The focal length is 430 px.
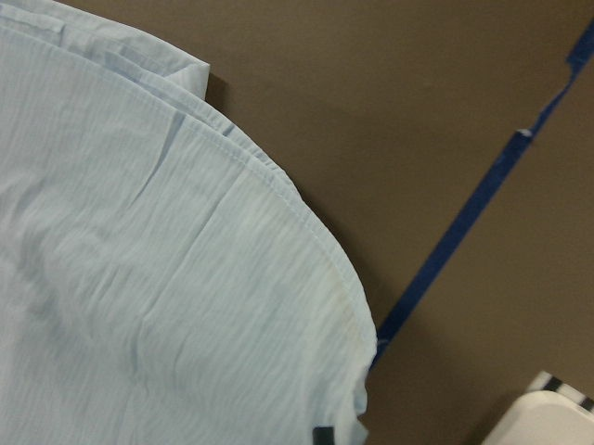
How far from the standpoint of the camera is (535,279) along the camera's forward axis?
0.237 metres

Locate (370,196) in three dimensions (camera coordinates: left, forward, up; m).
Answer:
(-0.043, 0.255, 0.015)

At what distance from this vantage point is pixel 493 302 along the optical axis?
0.799 ft

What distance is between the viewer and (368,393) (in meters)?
0.262

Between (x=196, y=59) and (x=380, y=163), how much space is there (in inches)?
5.29

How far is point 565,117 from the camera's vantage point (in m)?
0.229

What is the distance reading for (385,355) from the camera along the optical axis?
258 millimetres

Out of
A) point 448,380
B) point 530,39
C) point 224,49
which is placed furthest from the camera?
point 224,49

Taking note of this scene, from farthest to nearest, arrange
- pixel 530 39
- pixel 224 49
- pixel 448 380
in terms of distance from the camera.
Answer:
pixel 224 49
pixel 448 380
pixel 530 39

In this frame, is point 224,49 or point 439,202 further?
point 224,49

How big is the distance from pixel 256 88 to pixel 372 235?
0.117 meters

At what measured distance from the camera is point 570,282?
0.234 meters

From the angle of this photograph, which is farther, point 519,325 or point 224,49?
point 224,49

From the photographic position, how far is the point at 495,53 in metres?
0.235

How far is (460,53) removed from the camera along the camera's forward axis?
239mm

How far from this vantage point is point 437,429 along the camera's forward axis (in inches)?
10.04

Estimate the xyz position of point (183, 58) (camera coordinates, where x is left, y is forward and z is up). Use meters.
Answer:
(0.074, 0.275, 0.104)

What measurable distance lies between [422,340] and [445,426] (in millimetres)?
54

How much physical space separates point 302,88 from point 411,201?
95 mm

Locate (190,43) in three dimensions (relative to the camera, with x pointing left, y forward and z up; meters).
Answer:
(0.070, 0.278, 0.116)

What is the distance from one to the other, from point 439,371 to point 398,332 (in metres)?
0.033

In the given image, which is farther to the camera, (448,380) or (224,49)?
(224,49)

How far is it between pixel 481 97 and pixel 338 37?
0.294 ft
